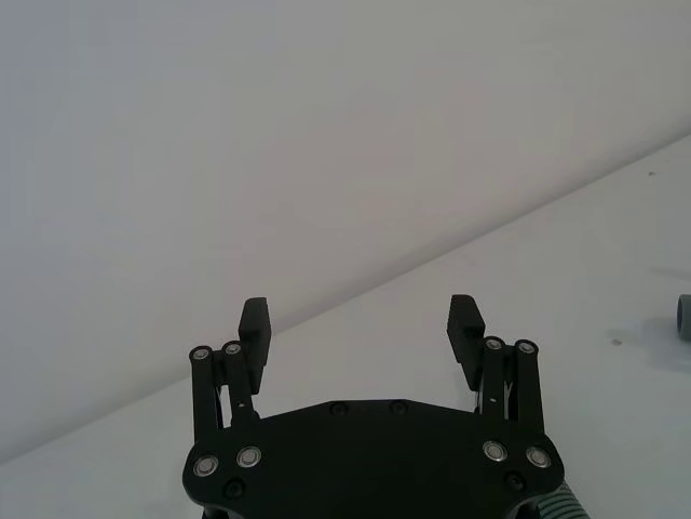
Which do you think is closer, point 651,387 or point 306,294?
point 651,387

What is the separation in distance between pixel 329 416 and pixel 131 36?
0.27 metres

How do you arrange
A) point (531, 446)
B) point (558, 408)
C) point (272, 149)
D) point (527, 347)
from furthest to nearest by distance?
point (272, 149)
point (558, 408)
point (527, 347)
point (531, 446)

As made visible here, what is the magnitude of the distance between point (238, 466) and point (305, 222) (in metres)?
0.28

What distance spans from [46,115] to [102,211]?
6.8 cm

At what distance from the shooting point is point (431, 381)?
0.906 feet

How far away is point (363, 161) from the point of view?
0.36 m

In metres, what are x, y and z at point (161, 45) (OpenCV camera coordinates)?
(-0.117, -0.137, 0.268)

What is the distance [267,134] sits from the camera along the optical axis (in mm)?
312

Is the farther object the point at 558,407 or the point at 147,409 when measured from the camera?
the point at 147,409

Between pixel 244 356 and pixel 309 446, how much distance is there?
5.4 cm

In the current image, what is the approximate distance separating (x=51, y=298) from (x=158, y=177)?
12.0 cm

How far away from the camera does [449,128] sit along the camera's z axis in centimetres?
38.7

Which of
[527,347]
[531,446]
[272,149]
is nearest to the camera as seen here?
[531,446]

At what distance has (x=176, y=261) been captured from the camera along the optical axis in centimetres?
33.1

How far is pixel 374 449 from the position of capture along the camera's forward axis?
98 millimetres

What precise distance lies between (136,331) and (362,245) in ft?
0.67

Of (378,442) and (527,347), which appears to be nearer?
(378,442)

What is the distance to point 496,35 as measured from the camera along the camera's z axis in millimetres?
377

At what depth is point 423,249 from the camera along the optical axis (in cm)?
42.5

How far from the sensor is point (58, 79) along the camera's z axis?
0.25 meters

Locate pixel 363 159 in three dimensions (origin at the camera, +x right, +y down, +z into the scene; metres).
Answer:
(0.016, -0.085, 0.356)

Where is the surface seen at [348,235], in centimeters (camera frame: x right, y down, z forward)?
(0.3, -2.3, 38.0)
